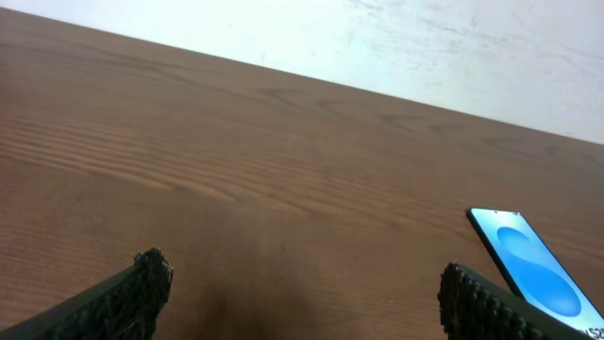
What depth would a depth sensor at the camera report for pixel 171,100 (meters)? 0.418
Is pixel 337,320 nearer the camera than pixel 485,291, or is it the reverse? pixel 485,291
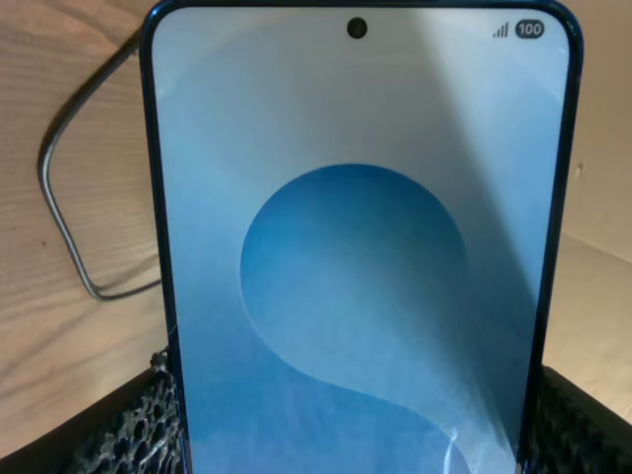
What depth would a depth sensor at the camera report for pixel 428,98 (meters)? 0.074
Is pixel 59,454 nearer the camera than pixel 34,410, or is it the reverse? pixel 59,454
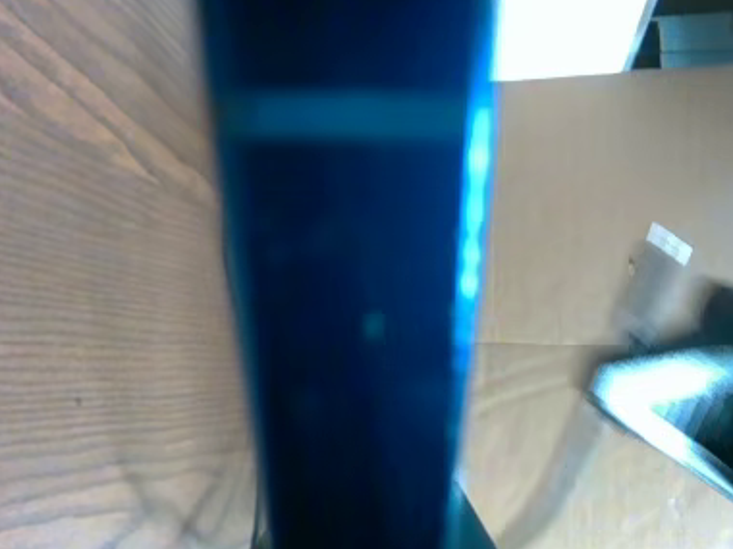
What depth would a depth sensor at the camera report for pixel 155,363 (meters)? 0.359
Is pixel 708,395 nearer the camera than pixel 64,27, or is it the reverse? pixel 708,395
